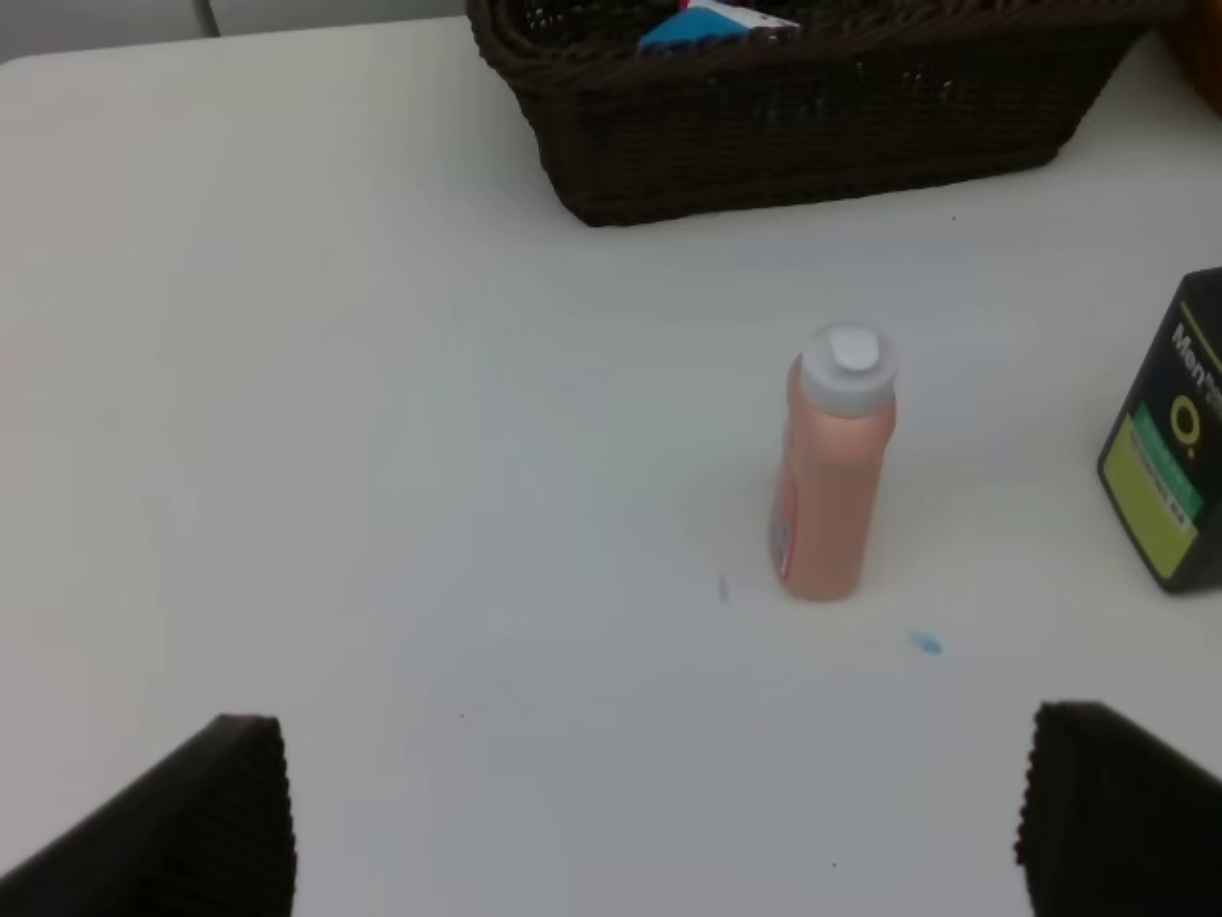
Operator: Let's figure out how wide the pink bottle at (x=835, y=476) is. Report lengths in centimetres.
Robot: about 3.3 centimetres
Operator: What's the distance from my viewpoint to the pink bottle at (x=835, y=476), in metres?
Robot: about 0.362 metres
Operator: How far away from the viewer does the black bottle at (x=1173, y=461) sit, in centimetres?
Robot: about 39.1 centimetres
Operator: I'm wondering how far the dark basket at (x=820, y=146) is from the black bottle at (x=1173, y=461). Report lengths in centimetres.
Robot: about 21.1 centimetres
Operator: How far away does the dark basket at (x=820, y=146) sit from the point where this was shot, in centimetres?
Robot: about 51.5 centimetres
